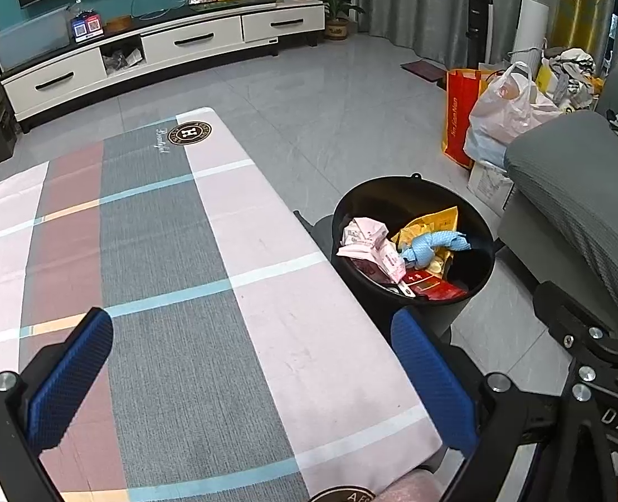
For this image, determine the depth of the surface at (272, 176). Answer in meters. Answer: The camera is 1.15 m from the surface at (272, 176).
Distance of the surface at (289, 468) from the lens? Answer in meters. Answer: The camera is 0.26 m from the surface at (289, 468).
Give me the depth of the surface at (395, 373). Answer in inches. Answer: It's 13 in away.
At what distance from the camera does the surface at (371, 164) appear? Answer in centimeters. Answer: Maybe 122 cm.
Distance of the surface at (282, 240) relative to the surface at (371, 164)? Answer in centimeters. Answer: I'd say 90 cm.
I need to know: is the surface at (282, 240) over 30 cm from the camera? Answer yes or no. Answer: yes
